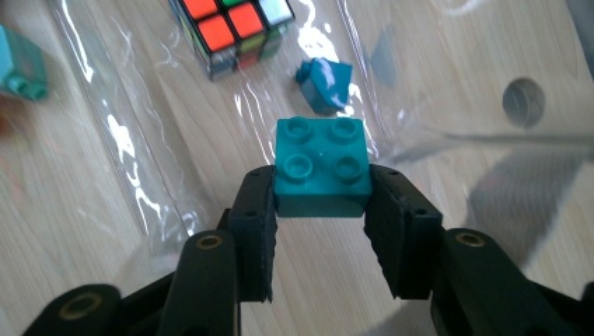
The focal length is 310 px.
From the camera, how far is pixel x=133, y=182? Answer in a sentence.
The depth is 20.7 cm.
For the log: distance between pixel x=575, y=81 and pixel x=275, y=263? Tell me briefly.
Around 33.5 cm.
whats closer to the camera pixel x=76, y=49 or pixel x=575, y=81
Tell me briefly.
Pixel x=76, y=49, by the look of it.
